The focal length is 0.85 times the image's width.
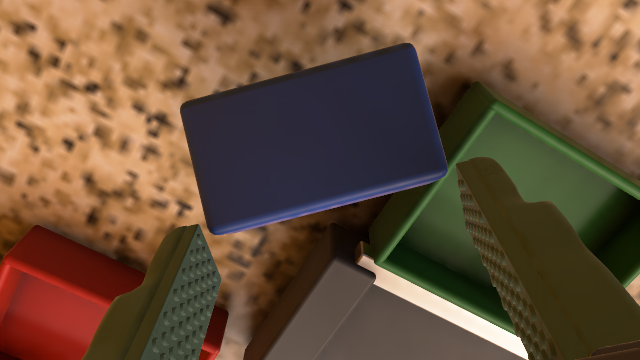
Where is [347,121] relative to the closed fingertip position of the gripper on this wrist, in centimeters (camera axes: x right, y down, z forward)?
(0.4, -2.9, -0.1)

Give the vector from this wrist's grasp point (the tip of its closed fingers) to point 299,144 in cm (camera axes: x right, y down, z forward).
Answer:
(-0.9, -2.2, 0.0)

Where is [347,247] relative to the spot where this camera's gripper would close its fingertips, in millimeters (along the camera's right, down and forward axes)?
(7, 14, 59)

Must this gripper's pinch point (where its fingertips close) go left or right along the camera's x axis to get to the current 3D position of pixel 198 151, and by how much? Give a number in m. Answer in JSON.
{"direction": "left", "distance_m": 0.038}

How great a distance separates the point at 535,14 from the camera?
190 millimetres

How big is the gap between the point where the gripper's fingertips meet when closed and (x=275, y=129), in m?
0.031

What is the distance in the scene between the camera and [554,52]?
19.5 cm

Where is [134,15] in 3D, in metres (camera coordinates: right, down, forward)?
(-0.065, -0.058, 0.191)

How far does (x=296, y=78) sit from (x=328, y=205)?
37mm

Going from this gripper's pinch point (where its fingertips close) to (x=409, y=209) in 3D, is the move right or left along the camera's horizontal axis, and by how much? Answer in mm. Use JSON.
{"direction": "right", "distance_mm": 29}

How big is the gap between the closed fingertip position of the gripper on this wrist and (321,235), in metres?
0.076

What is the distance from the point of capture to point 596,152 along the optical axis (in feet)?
0.694

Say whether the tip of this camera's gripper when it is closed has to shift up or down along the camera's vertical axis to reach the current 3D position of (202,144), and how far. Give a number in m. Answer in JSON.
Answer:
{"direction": "up", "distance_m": 0.022}

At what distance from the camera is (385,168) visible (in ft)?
0.492

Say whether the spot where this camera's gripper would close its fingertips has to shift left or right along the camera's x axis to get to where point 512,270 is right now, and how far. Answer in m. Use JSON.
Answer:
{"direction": "right", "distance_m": 0.032}

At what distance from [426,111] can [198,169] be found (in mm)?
66

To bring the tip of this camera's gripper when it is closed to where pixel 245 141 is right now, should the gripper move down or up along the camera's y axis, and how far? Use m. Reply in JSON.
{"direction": "up", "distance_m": 0.023}

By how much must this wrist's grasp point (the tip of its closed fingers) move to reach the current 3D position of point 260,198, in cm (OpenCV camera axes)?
(-2.0, -0.7, -0.1)

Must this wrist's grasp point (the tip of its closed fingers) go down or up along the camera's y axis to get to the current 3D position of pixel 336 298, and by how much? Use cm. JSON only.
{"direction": "down", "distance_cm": 3.3}

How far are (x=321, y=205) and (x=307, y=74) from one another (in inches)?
1.46
